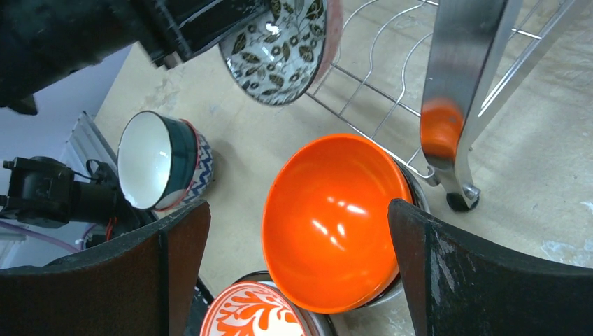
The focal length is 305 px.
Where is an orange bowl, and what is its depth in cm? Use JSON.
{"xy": [336, 217], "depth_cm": 22.3}
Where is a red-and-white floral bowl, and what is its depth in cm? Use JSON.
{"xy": [251, 315], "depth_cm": 26.7}
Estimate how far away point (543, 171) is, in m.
0.22
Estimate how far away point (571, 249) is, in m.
0.20
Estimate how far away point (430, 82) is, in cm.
10.8
